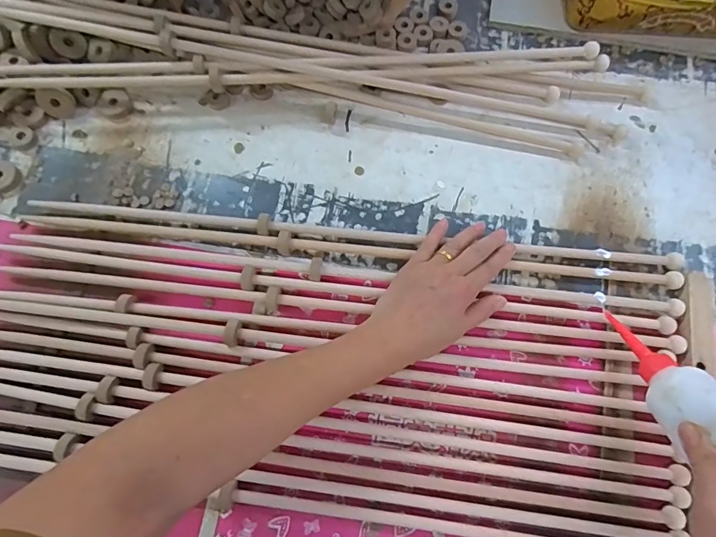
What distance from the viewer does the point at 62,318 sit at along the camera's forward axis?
44.4 cm

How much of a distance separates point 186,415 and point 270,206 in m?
0.260

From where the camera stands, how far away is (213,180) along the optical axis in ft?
1.631

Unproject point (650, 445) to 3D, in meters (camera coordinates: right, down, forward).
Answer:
(0.286, 0.173, 0.391)

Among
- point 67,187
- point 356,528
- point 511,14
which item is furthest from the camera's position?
point 511,14

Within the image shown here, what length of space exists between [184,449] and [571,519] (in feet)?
1.136

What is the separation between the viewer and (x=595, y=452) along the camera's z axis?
397mm

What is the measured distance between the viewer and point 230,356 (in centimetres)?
42.7

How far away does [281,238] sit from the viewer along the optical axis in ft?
1.484

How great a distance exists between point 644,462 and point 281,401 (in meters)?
0.353

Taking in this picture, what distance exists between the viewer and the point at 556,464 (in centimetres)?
39.5

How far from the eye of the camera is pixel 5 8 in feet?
1.652

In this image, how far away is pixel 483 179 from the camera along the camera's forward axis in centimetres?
49.5

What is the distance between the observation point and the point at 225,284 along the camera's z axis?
44.7cm

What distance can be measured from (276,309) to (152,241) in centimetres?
15.9

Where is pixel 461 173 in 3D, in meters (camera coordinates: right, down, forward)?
(0.123, -0.111, 0.497)

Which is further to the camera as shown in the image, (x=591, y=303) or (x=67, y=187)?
(x=67, y=187)

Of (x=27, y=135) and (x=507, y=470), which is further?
(x=27, y=135)

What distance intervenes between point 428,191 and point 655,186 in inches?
10.60

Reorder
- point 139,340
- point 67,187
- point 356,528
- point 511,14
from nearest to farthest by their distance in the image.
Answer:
point 356,528
point 139,340
point 67,187
point 511,14

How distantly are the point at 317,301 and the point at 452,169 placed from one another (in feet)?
0.725

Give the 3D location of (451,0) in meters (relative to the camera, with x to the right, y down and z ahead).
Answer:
(0.125, -0.354, 0.567)

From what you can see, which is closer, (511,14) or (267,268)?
(267,268)
